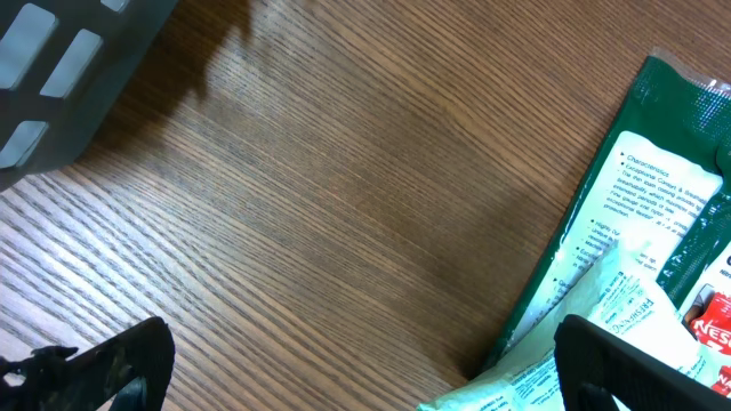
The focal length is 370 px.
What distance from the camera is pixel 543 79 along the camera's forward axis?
0.591 feet

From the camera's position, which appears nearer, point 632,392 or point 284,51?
point 632,392

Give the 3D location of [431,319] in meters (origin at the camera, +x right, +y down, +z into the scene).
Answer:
(0.033, 0.058, 0.190)

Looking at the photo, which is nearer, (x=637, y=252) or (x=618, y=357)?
(x=618, y=357)

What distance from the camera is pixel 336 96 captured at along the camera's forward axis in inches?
7.02

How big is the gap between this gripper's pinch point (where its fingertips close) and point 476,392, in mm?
88

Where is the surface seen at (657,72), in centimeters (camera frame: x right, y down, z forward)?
(14.3, -6.6, 18.0)

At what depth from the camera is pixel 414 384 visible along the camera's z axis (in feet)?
0.64

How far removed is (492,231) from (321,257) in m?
0.09

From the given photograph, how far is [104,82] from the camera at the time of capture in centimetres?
16.0

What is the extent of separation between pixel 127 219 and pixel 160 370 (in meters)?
0.12

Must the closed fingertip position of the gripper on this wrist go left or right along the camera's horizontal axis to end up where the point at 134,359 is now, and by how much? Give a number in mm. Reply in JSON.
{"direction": "left", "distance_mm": 47}

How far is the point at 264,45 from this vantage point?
0.575ft

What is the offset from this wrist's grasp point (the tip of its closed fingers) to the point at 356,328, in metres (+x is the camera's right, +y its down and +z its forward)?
(-0.004, 0.029, 0.095)

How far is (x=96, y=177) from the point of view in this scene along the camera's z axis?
17.9 centimetres

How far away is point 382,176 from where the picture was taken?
18.3cm

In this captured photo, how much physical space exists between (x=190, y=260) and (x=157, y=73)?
9.2 centimetres

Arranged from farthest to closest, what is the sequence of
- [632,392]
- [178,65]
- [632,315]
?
1. [178,65]
2. [632,315]
3. [632,392]

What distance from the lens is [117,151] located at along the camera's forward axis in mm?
178

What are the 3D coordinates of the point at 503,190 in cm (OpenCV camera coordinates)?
(6.8, -0.8, 18.5)

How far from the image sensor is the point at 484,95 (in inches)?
7.09

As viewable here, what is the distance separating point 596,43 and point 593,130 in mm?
42

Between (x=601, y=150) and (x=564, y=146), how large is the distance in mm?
17

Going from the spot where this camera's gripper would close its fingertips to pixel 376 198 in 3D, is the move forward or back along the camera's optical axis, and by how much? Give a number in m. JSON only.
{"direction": "forward", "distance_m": 0.088}

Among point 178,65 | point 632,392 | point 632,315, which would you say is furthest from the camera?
point 178,65

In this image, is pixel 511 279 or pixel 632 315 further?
pixel 511 279
